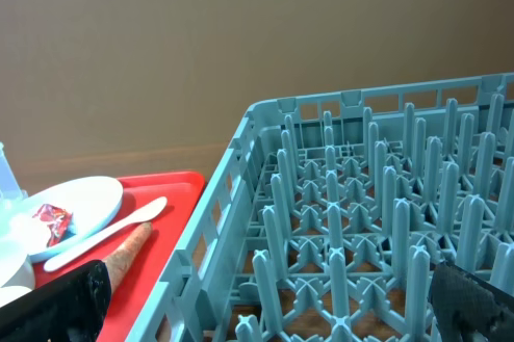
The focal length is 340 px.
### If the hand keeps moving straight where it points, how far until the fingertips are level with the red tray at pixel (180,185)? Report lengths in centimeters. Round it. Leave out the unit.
38

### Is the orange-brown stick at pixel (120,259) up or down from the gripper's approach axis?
down

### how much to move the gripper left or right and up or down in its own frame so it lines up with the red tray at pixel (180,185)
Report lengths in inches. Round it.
left by 6, down by 7

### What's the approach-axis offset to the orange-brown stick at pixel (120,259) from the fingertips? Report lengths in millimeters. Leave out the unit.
203

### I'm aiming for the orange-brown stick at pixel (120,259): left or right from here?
left

